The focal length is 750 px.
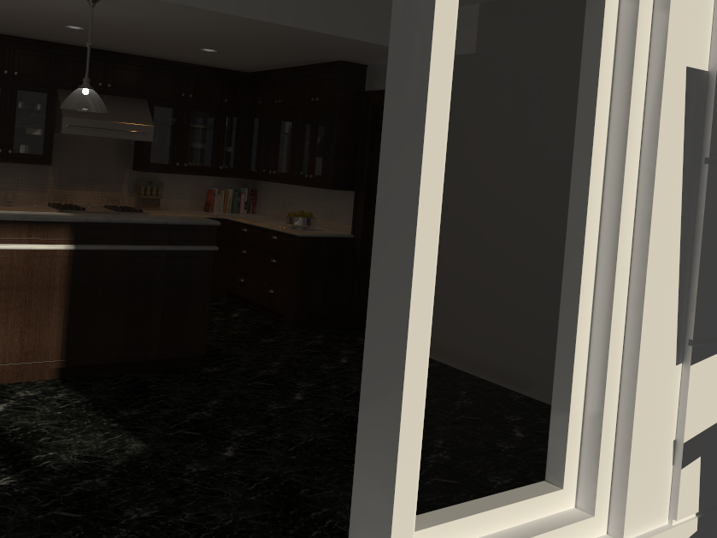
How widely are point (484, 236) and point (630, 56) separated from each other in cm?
399

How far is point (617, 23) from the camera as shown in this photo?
2058mm

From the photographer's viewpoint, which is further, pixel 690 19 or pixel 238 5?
pixel 238 5

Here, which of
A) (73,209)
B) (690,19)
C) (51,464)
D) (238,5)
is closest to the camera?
(690,19)

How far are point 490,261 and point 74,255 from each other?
10.1ft

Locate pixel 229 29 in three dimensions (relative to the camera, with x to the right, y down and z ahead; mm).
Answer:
(-1036, -1912, 5881)

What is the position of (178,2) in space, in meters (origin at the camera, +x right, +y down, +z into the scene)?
(-1.24, -1.82, 5.02)

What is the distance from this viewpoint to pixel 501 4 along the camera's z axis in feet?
19.0

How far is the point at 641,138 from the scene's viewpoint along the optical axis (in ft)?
6.87

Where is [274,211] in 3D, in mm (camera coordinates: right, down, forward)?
(-980, -670, 8818)

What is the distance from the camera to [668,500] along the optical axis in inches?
91.4

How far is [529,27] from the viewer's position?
556 cm

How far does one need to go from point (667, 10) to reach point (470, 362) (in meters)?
4.41

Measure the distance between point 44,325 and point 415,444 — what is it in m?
3.90

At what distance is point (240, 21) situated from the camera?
5509mm

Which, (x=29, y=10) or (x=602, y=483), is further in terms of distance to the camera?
(x=29, y=10)

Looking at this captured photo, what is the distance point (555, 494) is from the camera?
85.7 inches

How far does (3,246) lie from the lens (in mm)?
4729

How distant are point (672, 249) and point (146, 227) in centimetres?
390

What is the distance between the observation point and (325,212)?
7.92m

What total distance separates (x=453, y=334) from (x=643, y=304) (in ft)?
13.9

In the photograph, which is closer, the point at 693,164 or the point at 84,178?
the point at 693,164

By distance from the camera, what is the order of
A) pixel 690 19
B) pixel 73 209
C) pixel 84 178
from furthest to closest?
pixel 84 178 → pixel 73 209 → pixel 690 19
